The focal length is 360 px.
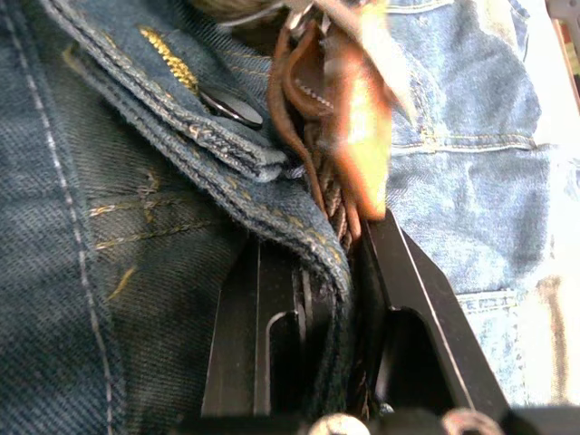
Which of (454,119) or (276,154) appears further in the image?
(454,119)

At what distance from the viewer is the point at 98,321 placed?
71mm

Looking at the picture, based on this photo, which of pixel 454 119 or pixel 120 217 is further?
pixel 454 119

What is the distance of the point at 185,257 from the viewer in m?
0.083

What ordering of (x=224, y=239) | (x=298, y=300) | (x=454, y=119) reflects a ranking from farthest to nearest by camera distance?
(x=454, y=119) > (x=224, y=239) > (x=298, y=300)

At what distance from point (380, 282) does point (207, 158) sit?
0.135 feet

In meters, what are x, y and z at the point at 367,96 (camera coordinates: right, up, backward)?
(0.015, 0.023, -0.068)

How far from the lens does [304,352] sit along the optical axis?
0.215ft

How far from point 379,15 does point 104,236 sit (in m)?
0.072

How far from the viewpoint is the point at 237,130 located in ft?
0.239

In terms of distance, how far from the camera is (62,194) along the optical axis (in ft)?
0.237

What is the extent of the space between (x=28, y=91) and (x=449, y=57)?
20.7 centimetres

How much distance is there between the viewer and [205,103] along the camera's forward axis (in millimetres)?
82

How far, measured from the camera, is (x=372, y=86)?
2.69 inches

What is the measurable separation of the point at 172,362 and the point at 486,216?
0.532ft

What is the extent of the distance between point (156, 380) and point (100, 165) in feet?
0.155

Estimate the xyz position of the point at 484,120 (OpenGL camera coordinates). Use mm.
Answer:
(109, 53, -197)

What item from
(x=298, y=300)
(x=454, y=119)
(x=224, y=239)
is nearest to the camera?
(x=298, y=300)

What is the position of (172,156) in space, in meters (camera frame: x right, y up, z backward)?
(-0.024, 0.012, -0.073)

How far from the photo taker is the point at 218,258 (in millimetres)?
87

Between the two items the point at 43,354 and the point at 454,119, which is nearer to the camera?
the point at 43,354

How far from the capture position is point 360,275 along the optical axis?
0.070 meters
